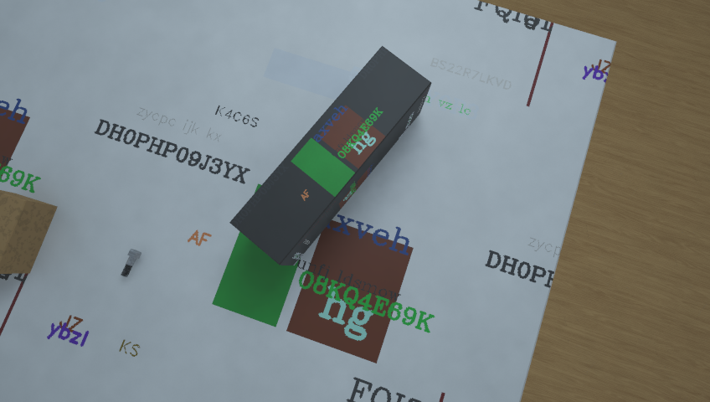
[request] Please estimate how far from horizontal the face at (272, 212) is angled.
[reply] 0°
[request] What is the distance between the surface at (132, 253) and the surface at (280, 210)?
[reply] 5.9 inches
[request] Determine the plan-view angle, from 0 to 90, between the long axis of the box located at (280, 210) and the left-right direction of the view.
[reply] 51°
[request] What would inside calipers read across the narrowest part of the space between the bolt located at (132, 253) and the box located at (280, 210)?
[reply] 3.8 inches
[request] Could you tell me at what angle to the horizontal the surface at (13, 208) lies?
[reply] 0°
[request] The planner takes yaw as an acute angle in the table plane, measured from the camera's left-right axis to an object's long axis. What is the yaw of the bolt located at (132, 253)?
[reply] 68°
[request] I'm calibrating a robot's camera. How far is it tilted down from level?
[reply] 81°
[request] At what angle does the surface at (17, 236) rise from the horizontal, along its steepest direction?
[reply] 90°
